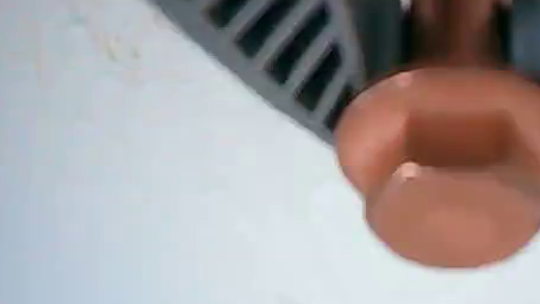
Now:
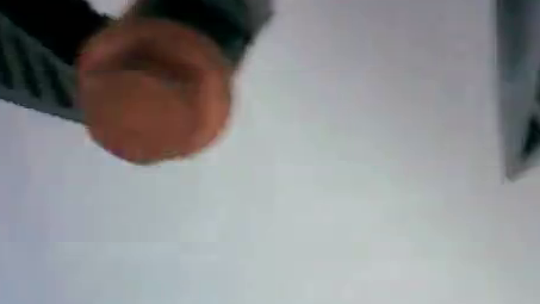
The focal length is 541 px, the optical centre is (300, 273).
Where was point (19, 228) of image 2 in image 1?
out of view
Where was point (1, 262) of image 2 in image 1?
out of view
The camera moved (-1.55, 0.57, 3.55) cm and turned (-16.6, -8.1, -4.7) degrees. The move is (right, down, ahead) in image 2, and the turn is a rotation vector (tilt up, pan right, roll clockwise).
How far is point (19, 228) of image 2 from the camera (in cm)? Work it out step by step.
Match in image 1: out of view, so can't triangulate
Depth by eye ~ 23.4 cm
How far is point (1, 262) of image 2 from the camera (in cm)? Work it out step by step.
Match in image 1: out of view, so can't triangulate
Depth by eye ~ 23.0 cm
